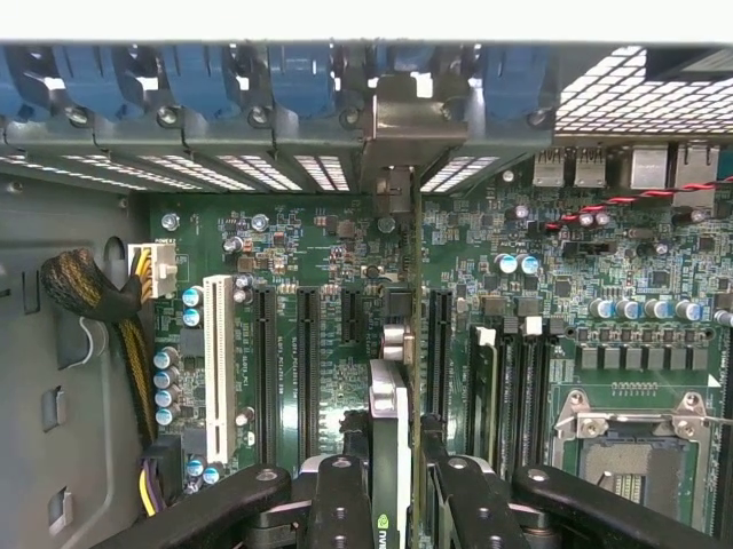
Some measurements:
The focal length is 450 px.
| depth at the silver processor socket near (631, 458) | 9 inches |
| measured depth of the white connector near (219, 366) | 8 inches |
| range to the point at (503, 295) | 8 inches |
| closer: the gpu near (389, 402) or the point at (531, 264) | The gpu near (389, 402) |
| the point at (447, 77) depth estimate | 4 inches |
